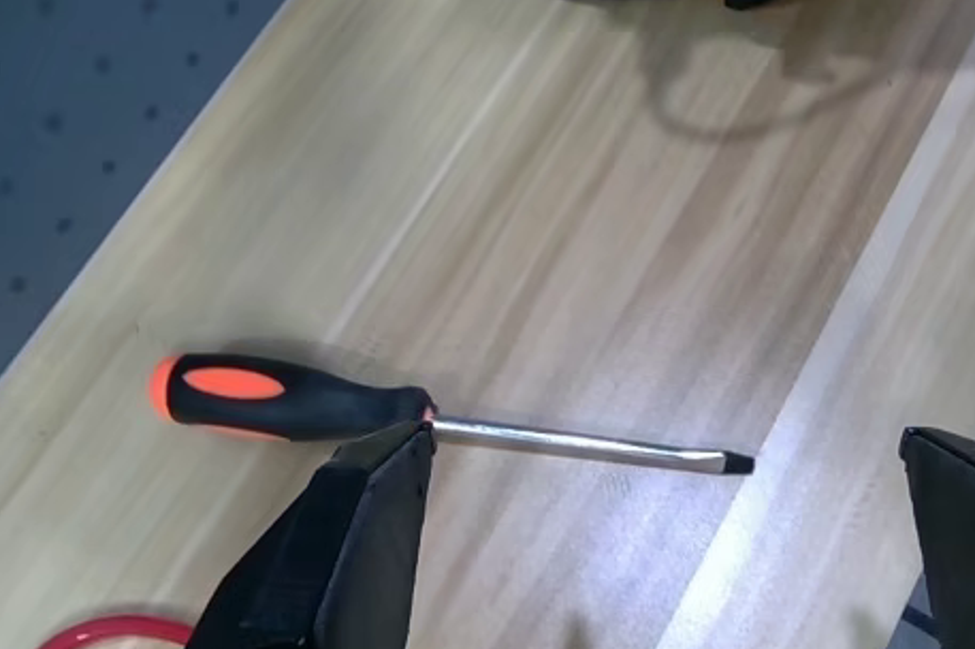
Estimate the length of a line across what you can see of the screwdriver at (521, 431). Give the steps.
Physical span: about 18.1 cm
Edges: (150, 382), (752, 463)
Span in pixels = sqrt((752 - 150)^2 + (463 - 382)^2) = 607 px
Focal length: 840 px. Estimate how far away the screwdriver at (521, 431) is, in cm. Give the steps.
Depth = focal length * physical span / span in pixels = 840 * 18.1 / 607 = 25.0 cm
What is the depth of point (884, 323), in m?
0.243
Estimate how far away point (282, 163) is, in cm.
29.4
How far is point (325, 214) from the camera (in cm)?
28.5
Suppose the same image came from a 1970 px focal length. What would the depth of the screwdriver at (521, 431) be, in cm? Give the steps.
Depth = focal length * physical span / span in pixels = 1970 * 18.1 / 607 = 58.7 cm
